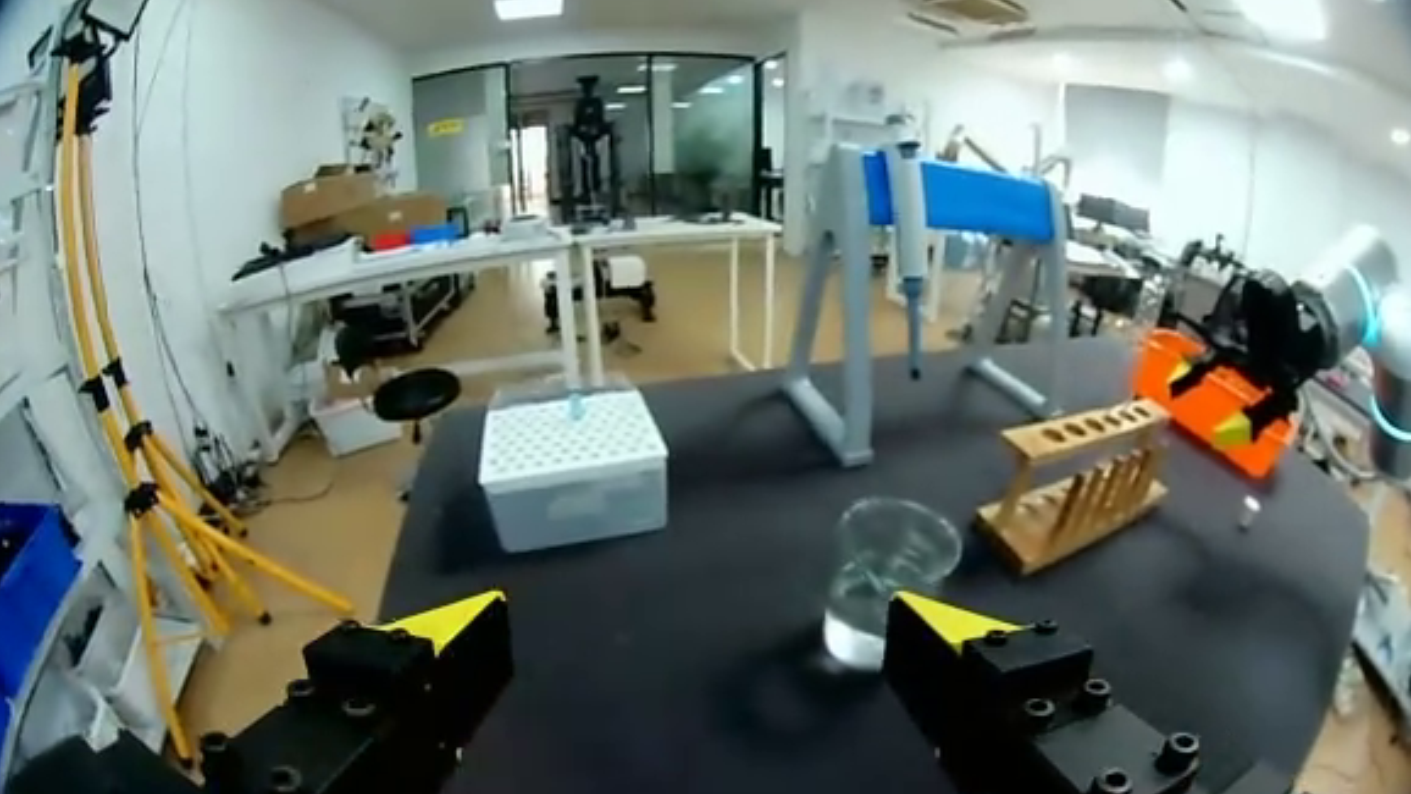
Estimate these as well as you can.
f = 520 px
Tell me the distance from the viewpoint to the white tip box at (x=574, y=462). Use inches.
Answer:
about 13.3in
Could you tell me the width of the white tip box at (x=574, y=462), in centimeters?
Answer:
about 12.5cm
